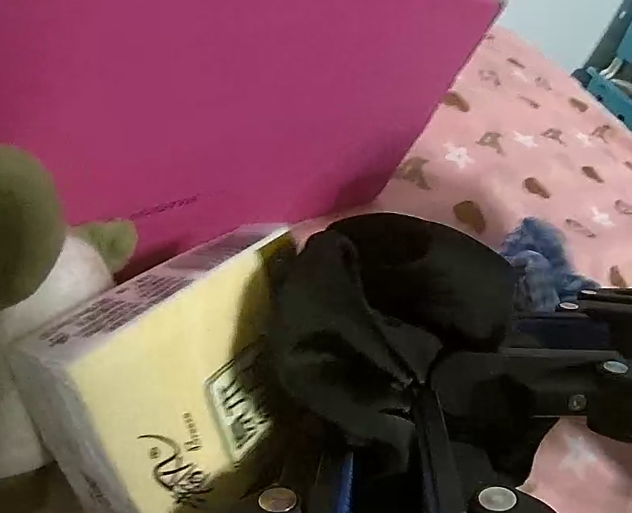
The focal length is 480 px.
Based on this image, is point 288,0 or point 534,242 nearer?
point 288,0

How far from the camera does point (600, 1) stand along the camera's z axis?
0.60 meters

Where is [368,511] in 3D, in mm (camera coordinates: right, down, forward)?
(10, 53, 91)

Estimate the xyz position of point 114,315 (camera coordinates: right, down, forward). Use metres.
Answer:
(-0.035, 0.010, 0.079)

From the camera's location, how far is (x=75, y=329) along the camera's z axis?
7.6cm

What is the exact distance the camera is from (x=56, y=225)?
0.228 ft

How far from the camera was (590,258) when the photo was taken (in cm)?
22.5

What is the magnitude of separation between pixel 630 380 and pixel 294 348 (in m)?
0.08

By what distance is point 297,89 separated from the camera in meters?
0.12

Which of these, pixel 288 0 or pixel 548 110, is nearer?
pixel 288 0

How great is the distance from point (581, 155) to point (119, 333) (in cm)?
32.7

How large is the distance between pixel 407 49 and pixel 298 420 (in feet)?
0.35

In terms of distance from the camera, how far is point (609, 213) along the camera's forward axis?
0.26 meters

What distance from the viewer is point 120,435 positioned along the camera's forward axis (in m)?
0.07

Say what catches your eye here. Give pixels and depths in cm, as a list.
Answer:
- yellow tissue pack [158, 399]: 7.7 cm

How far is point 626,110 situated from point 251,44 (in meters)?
0.82

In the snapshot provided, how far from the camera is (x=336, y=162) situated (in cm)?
16.3

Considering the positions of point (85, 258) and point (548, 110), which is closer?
point (85, 258)
